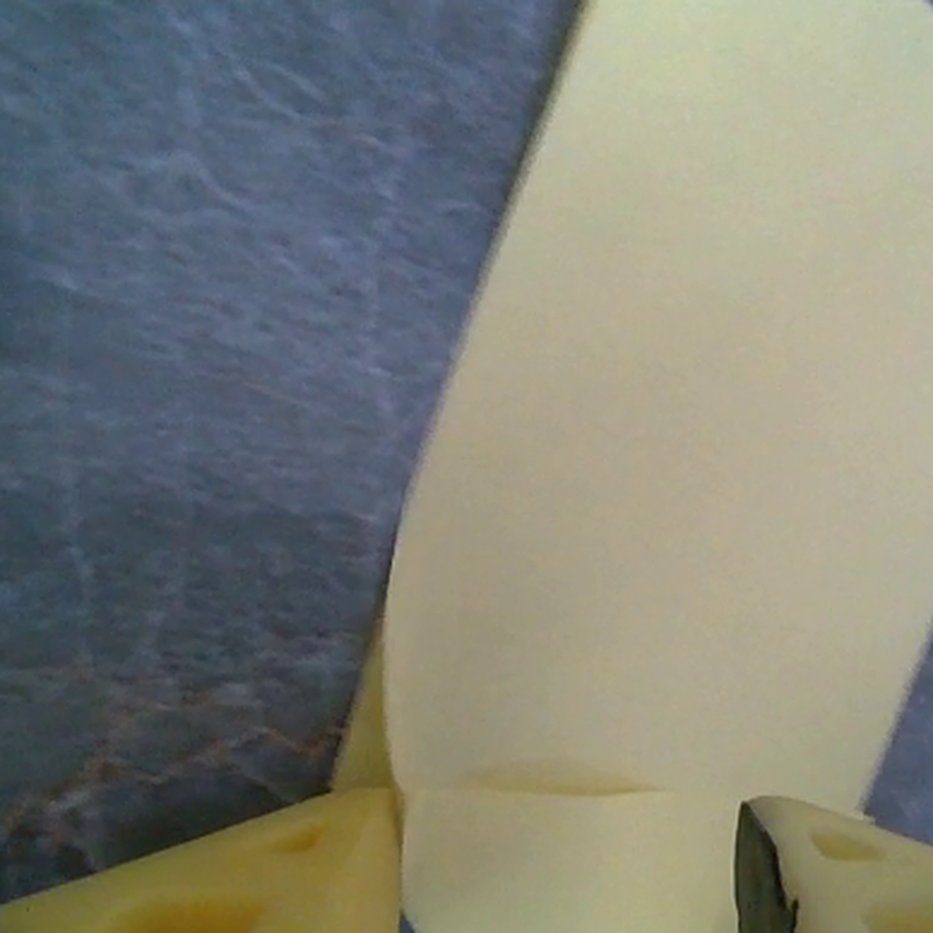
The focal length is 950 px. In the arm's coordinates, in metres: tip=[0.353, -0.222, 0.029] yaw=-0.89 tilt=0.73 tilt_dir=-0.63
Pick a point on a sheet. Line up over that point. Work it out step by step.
Sheet: at (744, 400)
Spot straight below the gripper: (476, 778)
Error right in the picture: about 0.041 m
Error up in the picture: about 0.038 m
Picture right, in the arm's axes = (cos(yaw), sin(yaw)) = (cos(-0.89), sin(-0.89)) = (0.629, -0.777)
Picture up, in the arm's axes = (-sin(yaw), cos(yaw)) = (0.777, 0.629)
Move = error right * picture right + error up * picture up = 0.041 * (0.629, -0.777) + 0.038 * (0.777, 0.629) = (0.055, -0.008) m
New position = tip + move = (0.353, -0.222) + (0.055, -0.008) = (0.408, -0.230) m
Length of the move = sqrt(0.055^2 + (-0.008)^2) = 0.056 m
Lined up before moving (within 0.02 m)? 0.056 >= 0.02, so no
